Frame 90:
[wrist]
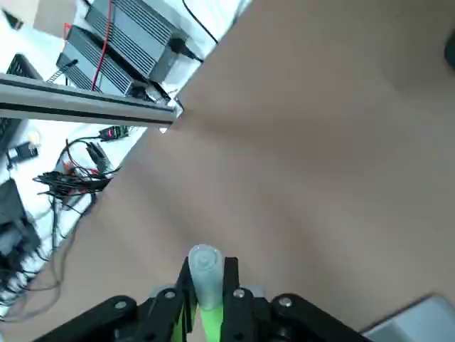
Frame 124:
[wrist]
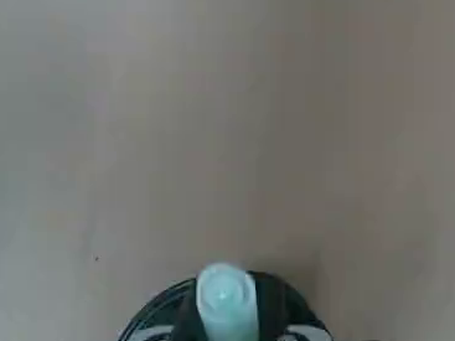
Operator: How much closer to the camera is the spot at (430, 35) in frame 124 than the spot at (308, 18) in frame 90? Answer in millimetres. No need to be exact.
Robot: 210 millimeters
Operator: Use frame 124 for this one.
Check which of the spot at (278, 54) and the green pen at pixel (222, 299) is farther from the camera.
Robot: The spot at (278, 54)
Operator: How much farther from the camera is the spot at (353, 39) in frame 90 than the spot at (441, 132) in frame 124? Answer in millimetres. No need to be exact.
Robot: 194 millimeters
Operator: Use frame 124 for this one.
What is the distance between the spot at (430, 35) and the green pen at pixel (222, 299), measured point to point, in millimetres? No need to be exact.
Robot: Around 233 millimeters
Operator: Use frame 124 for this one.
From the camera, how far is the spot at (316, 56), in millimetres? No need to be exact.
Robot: Around 292 millimeters
